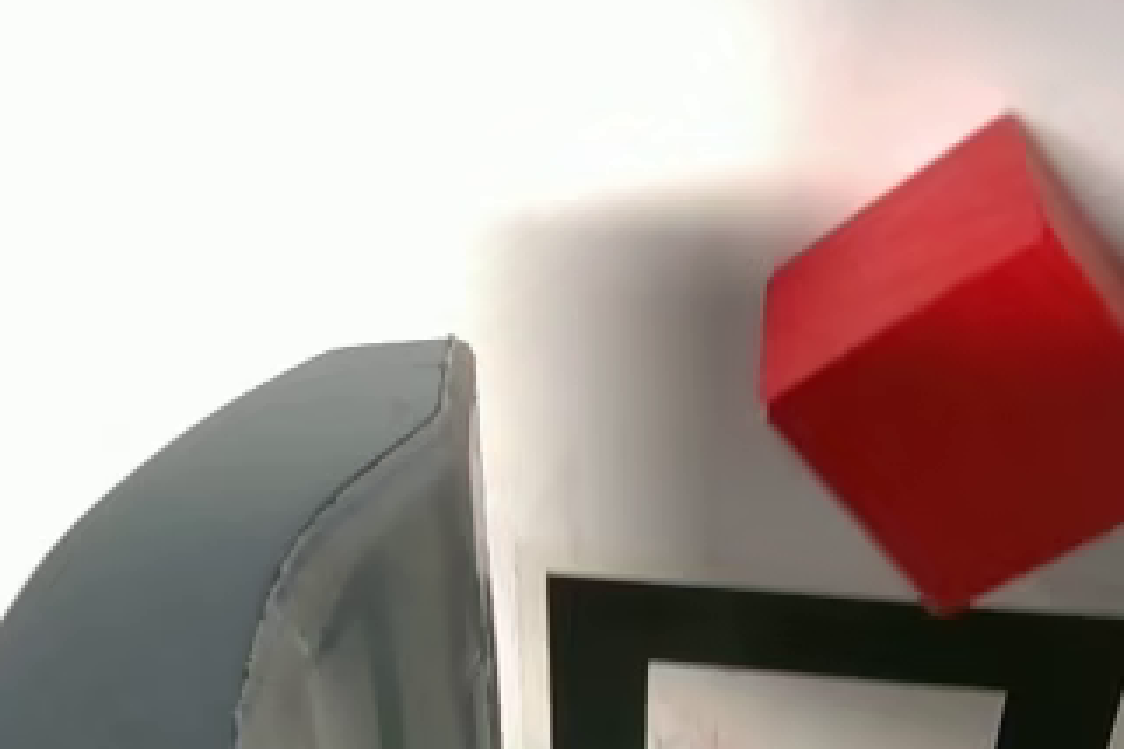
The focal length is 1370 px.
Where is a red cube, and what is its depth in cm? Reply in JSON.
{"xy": [968, 365], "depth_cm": 16.0}
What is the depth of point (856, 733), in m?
0.245
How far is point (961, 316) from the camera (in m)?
0.157
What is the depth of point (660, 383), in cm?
21.6
